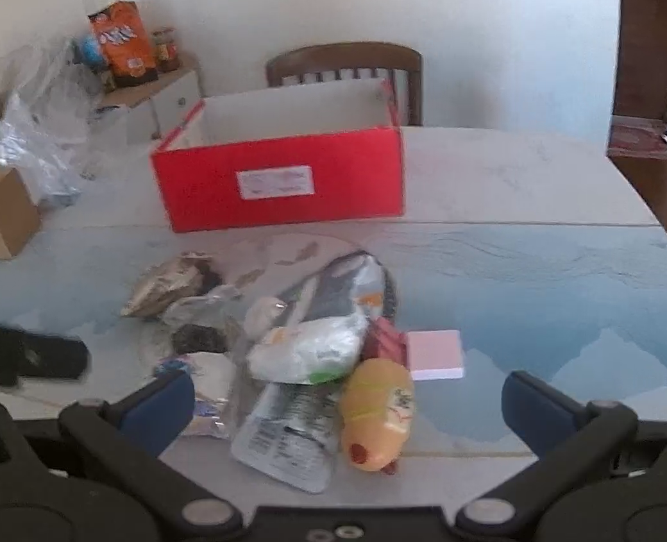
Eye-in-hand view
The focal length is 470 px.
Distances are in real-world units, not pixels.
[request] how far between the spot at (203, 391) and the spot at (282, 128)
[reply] 486 mm.
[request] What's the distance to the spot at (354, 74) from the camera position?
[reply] 1336 mm.
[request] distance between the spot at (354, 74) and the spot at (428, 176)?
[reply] 852 mm.
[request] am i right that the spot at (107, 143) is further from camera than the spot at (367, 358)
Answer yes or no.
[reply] Yes.
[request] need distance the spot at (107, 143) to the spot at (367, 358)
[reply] 719 mm.
